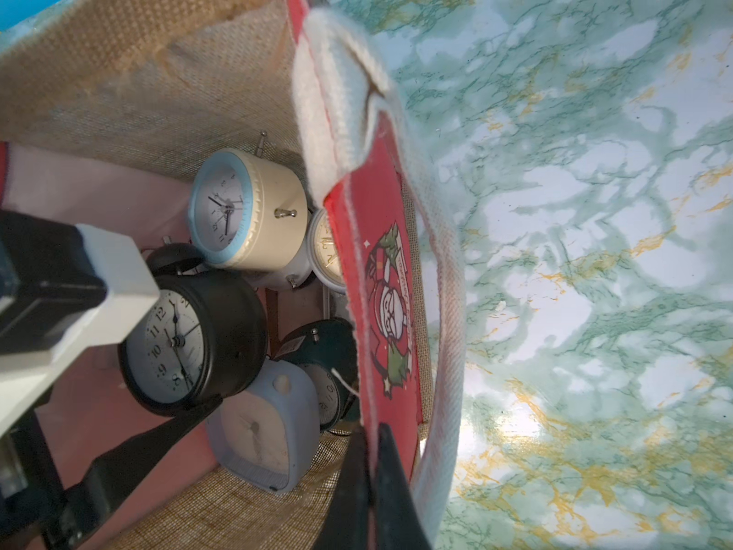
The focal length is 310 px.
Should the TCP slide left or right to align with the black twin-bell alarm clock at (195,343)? left
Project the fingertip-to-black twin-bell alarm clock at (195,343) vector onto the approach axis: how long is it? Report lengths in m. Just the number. 0.084
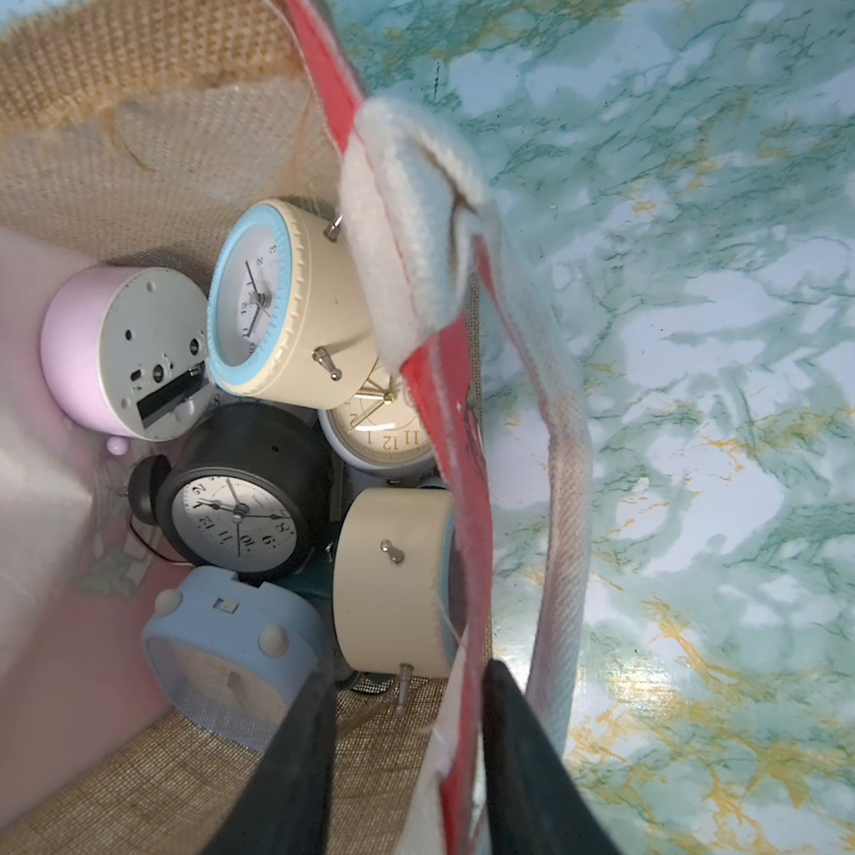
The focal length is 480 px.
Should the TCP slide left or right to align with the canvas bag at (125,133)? left
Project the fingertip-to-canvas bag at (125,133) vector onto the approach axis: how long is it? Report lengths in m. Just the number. 0.095
